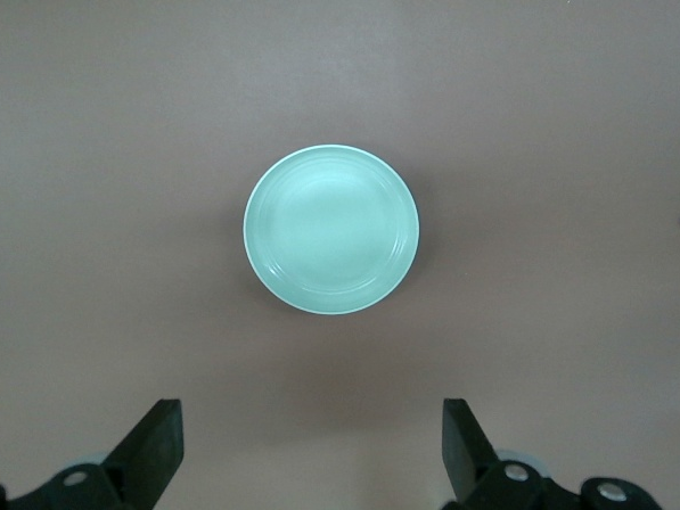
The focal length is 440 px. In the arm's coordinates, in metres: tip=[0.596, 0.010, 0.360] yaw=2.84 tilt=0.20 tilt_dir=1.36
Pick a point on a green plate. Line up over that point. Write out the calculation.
Green plate: pixel (332, 229)
Where the gripper would land: (325, 206)
Gap right in the image ≈ 0.006 m
Gap up in the image ≈ -0.027 m
Image right, in the arm's axes = (cos(yaw), sin(yaw)) = (cos(2.84), sin(2.84)) = (-0.955, 0.297)
Image up, in the arm's axes = (-sin(yaw), cos(yaw)) = (-0.297, -0.955)
Move = gap right * image right + gap up * image up = 0.006 * (-0.955, 0.297) + (-0.027) * (-0.297, -0.955) = (0.002, 0.028) m
Goal = tip + move = (0.596, 0.010) + (0.002, 0.028) = (0.598, 0.038) m
Length of the move = sqrt(0.002^2 + 0.028^2) = 0.028 m
Lined up before moving (within 0.02 m)? 0.028 >= 0.02, so no
